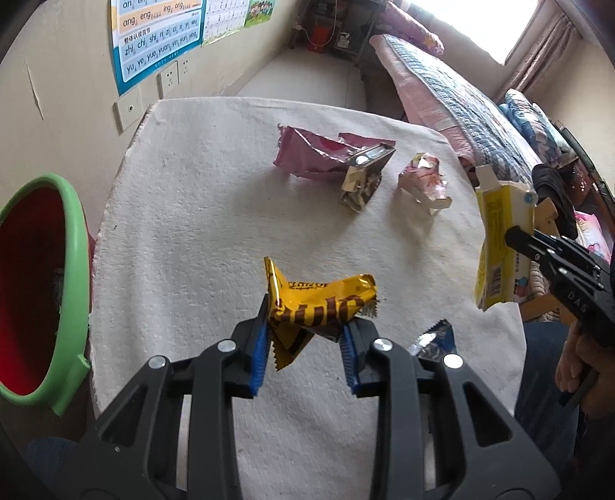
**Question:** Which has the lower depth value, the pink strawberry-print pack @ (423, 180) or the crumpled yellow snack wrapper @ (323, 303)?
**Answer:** The pink strawberry-print pack @ (423, 180) and the crumpled yellow snack wrapper @ (323, 303) differ in depth, and the closer of them is the crumpled yellow snack wrapper.

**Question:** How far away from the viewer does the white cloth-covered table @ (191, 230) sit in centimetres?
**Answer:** Relative to the camera, the white cloth-covered table @ (191, 230) sits at a depth of 18.5 centimeters.

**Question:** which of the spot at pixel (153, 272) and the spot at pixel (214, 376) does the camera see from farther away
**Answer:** Given the spot at pixel (153, 272) and the spot at pixel (214, 376), the farther one from the lens is the spot at pixel (153, 272).

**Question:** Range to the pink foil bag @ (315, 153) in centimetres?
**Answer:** The depth at the pink foil bag @ (315, 153) is 21.4 centimeters.

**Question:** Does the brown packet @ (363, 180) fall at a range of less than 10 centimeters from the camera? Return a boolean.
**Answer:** False

